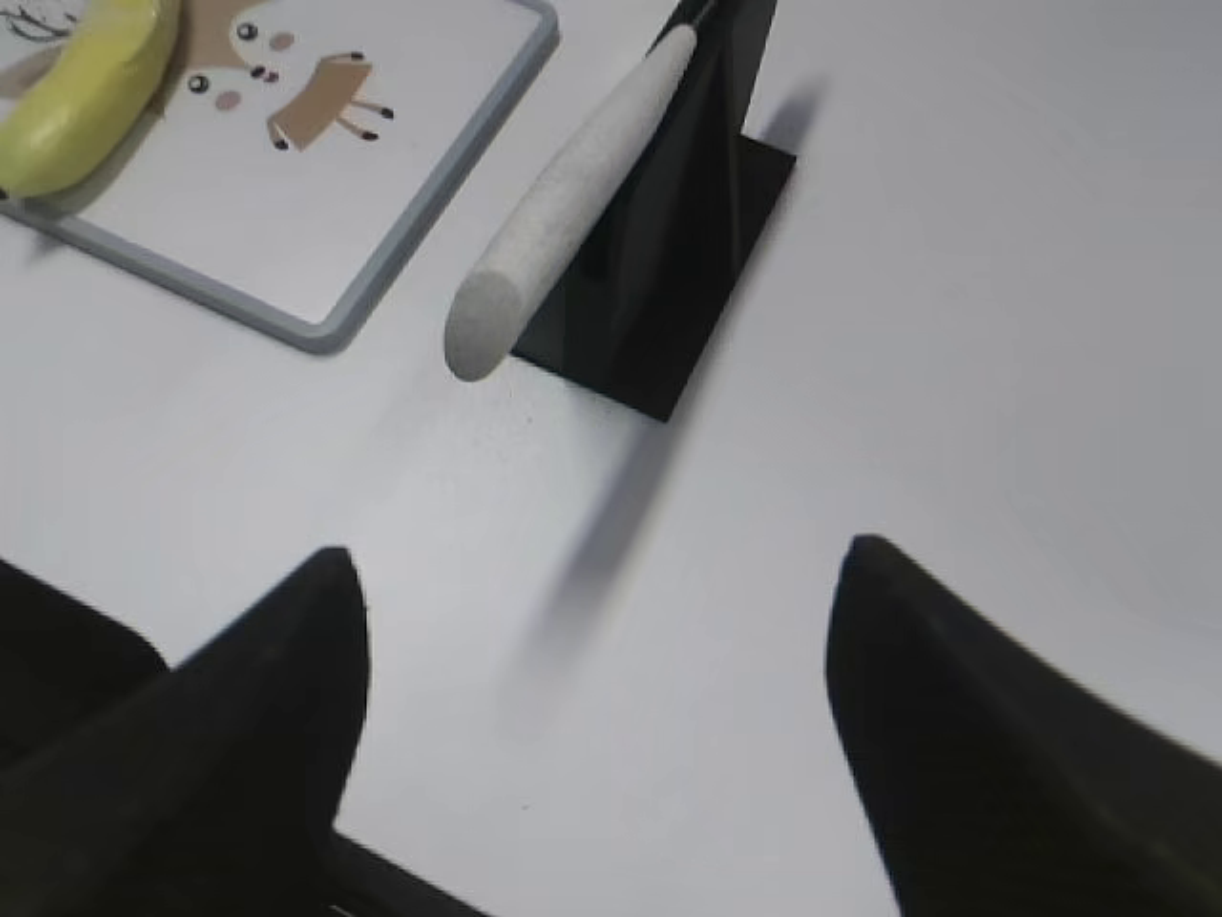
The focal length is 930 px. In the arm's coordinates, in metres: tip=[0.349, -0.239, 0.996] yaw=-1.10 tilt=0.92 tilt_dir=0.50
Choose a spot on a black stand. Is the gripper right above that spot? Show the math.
Black stand: pixel (678, 287)
Where the gripper would land: (619, 808)
Error right in the picture: about 0.029 m
Error up in the picture: about 0.205 m
Picture right, in the arm's axes = (cos(yaw), sin(yaw)) = (cos(-1.10), sin(-1.10)) = (0.454, -0.891)
Picture up, in the arm's axes = (-sin(yaw), cos(yaw)) = (0.891, 0.454)
Move = error right * picture right + error up * picture up = 0.029 * (0.454, -0.891) + 0.205 * (0.891, 0.454) = (0.196, 0.067) m
New position = tip + move = (0.349, -0.239) + (0.196, 0.067) = (0.545, -0.172) m
Distance to move = sqrt(0.196^2 + 0.067^2) = 0.207 m
Lined up (within 0.02 m)? 0.207 >= 0.02, so no
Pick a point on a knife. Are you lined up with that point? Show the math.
Knife: pixel (564, 201)
Where the gripper would land: (619, 808)
Error right in the picture: about -0.010 m
Error up in the picture: about 0.130 m
Picture right, in the arm's axes = (cos(yaw), sin(yaw)) = (cos(-1.10), sin(-1.10)) = (0.454, -0.891)
Picture up, in the arm's axes = (-sin(yaw), cos(yaw)) = (0.891, 0.454)
Move = error right * picture right + error up * picture up = -0.010 * (0.454, -0.891) + 0.130 * (0.891, 0.454) = (0.111, 0.068) m
New position = tip + move = (0.349, -0.239) + (0.111, 0.068) = (0.460, -0.171) m
Distance to move = sqrt(0.111^2 + 0.068^2) = 0.130 m
Lined up (within 0.02 m)? 0.130 >= 0.02, so no
